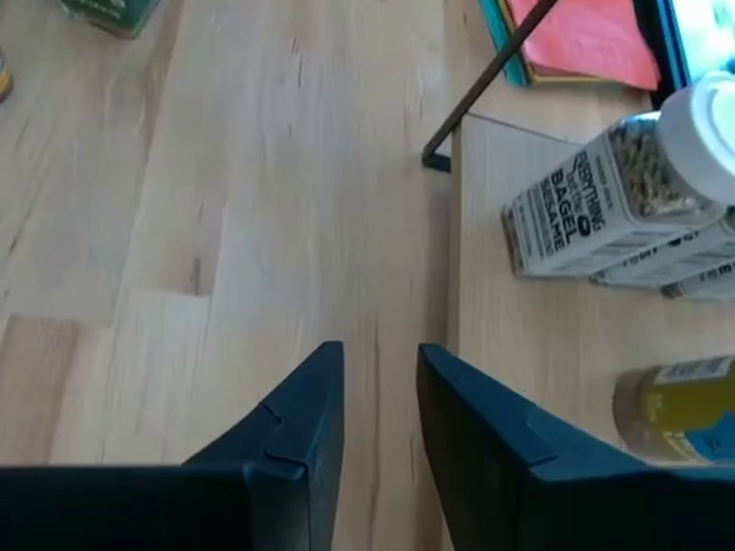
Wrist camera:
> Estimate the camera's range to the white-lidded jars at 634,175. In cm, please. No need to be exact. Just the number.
19
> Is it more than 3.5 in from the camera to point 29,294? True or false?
True.
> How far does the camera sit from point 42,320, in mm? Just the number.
215
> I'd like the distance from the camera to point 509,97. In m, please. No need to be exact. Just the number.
0.36
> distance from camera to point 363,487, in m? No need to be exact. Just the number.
0.24
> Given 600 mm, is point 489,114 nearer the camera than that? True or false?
True.
